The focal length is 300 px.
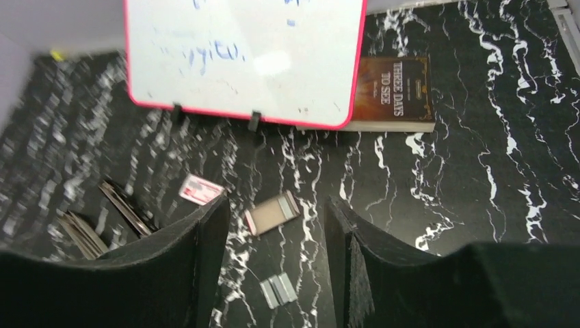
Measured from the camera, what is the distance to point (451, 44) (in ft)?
1.637

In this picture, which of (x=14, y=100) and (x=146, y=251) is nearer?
(x=146, y=251)

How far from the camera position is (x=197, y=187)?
1.566ft

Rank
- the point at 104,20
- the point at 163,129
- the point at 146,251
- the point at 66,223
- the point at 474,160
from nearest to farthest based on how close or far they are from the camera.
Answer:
the point at 146,251 → the point at 474,160 → the point at 66,223 → the point at 163,129 → the point at 104,20

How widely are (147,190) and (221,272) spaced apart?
20.5 cm

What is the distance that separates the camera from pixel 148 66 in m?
0.522

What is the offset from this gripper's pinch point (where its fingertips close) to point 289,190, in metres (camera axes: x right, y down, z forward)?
(0.007, 0.018, 0.303)

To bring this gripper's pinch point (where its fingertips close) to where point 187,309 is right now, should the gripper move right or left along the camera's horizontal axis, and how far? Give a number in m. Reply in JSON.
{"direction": "left", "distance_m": 0.022}

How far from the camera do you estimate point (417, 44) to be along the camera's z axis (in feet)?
1.685

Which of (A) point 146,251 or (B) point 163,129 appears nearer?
(A) point 146,251

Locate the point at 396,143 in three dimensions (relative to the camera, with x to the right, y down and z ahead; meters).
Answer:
(0.160, -0.035, 0.447)

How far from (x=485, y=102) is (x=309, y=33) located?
0.285 meters

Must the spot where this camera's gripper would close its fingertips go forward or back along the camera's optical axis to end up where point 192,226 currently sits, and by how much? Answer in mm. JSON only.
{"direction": "back", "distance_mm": 49}

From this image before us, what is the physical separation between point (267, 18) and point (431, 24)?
1.003 feet

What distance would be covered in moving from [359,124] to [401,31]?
0.711ft

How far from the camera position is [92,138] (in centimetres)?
58.8

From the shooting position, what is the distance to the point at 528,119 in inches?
16.52

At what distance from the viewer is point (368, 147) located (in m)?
0.454

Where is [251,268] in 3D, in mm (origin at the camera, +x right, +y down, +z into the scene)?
(-55, 144, 417)

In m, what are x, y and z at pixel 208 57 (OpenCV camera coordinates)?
(-0.132, -0.175, 0.474)

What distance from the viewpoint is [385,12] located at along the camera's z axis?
1.840 feet

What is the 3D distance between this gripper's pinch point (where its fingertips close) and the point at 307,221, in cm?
28.7

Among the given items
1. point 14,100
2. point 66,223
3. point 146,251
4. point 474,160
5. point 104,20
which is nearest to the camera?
point 146,251

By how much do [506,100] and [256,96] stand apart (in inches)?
14.74

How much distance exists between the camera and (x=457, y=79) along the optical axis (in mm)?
469

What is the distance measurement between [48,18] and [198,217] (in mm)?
822

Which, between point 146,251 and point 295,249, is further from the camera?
point 295,249
